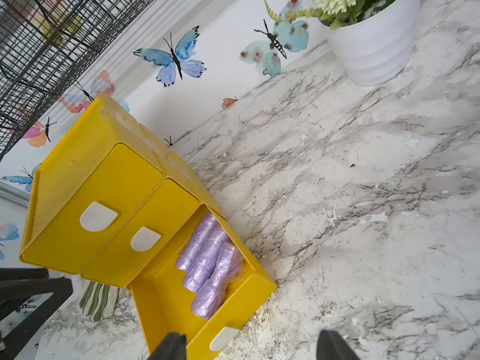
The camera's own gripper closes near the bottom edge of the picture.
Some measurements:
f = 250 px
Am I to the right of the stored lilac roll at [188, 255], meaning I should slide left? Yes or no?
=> Yes
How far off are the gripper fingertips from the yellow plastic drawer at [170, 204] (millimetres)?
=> 298 mm
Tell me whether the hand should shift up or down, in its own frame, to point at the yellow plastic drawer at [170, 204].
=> Down
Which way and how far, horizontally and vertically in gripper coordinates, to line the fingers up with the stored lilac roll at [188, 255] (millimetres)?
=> Left by 94 mm; down by 168 mm
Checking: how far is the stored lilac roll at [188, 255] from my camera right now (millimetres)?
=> 417 mm
